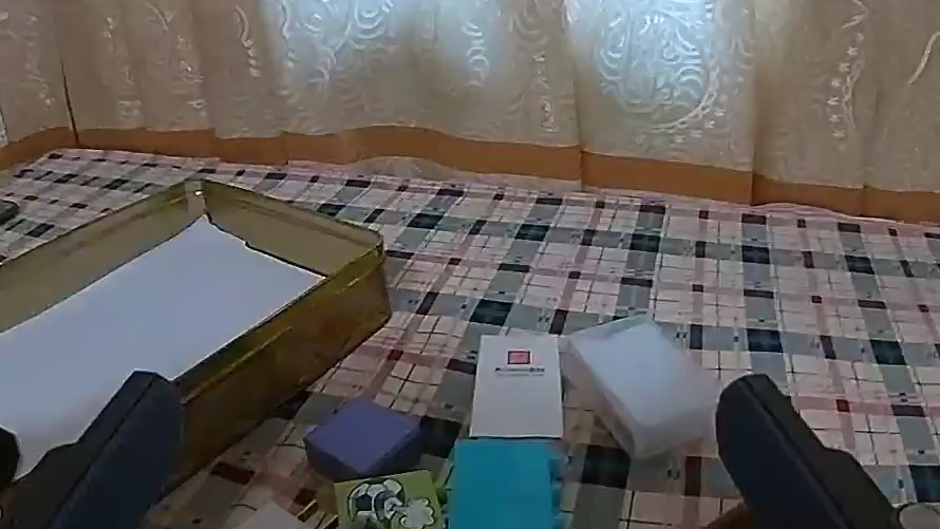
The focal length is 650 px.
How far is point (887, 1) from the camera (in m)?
0.391
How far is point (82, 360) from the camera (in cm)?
33.4
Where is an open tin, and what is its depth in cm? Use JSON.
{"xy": [276, 328], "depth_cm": 30.0}
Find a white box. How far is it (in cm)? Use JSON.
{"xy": [517, 385], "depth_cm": 28.9}
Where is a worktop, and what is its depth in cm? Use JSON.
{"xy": [916, 362], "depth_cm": 30.1}
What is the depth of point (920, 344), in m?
0.316
